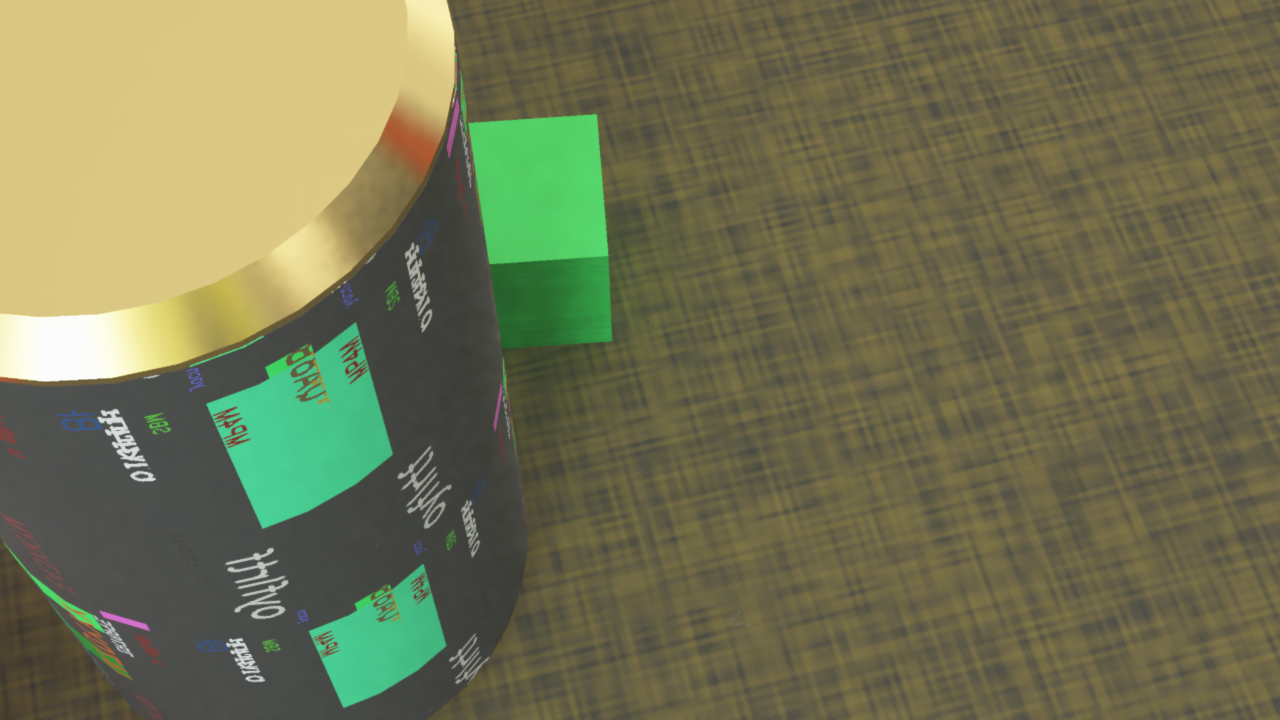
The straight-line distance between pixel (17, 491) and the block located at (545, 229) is eleven centimetres.
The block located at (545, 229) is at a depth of twenty-eight centimetres.
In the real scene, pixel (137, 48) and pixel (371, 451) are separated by five centimetres, point to point.
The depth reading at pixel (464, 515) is twenty-three centimetres.
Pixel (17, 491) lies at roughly nineteen centimetres from the camera.
